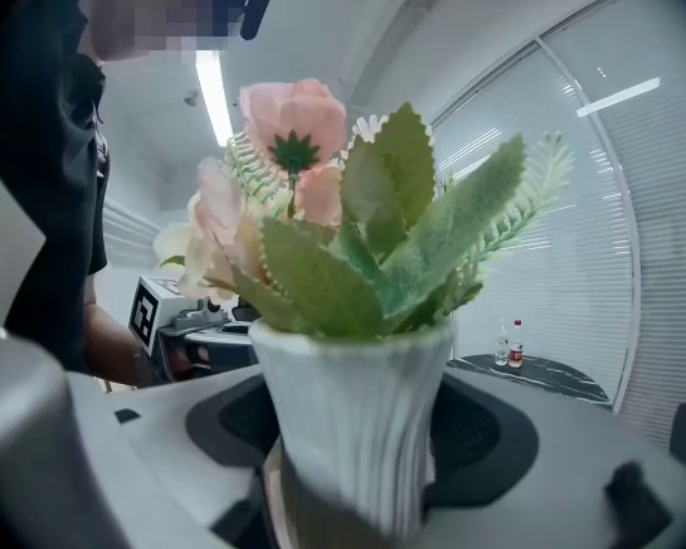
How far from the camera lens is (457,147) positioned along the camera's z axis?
1.083 metres

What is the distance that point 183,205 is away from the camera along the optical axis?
2964 millimetres

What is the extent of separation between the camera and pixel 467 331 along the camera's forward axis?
3.842ft

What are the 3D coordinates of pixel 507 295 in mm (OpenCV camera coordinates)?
(950, 125, 879)

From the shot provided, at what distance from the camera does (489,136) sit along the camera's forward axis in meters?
0.843

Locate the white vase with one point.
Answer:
(344,385)

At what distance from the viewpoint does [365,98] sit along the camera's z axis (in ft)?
6.651

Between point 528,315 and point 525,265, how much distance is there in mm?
275

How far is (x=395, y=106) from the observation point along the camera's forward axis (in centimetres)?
157.1

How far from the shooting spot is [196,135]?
6.417 ft

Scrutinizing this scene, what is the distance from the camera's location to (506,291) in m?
0.887

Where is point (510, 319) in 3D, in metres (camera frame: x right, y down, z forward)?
(0.966, 0.265, 0.864)
